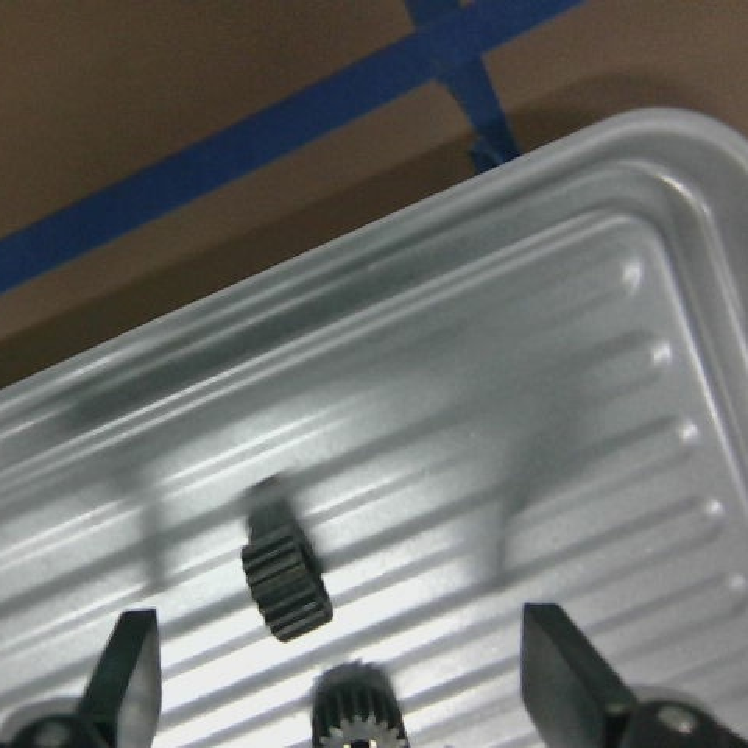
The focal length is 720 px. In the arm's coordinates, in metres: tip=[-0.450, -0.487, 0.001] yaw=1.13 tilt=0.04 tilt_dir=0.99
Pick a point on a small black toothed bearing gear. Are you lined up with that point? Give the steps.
Small black toothed bearing gear: pixel (282, 568)
Where the gripper would land: (334, 625)
Gap right in the image ≈ -0.013 m
Gap up in the image ≈ 0.020 m
Image right, in the arm's axes = (cos(yaw), sin(yaw)) = (cos(1.13), sin(1.13)) = (0.427, 0.904)
Image up, in the arm's axes = (-sin(yaw), cos(yaw)) = (-0.904, 0.427)
Move = gap right * image right + gap up * image up = -0.013 * (0.427, 0.904) + 0.020 * (-0.904, 0.427) = (-0.024, -0.003) m
New position = tip + move = (-0.450, -0.487) + (-0.024, -0.003) = (-0.474, -0.490) m
Distance to move = sqrt((-0.024)^2 + (-0.003)^2) = 0.024 m
Lined up (within 0.02 m)? 0.024 >= 0.02, so no
